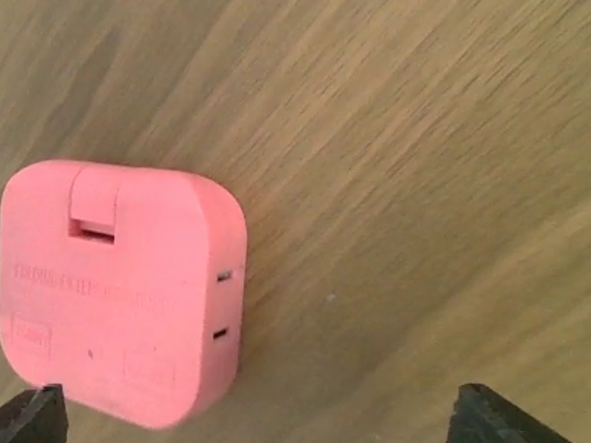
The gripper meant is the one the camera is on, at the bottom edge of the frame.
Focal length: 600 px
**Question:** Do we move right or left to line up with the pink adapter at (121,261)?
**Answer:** For the pink adapter at (121,261), it's left.

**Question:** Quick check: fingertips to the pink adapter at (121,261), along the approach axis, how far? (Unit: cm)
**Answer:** 4.3 centimeters more.

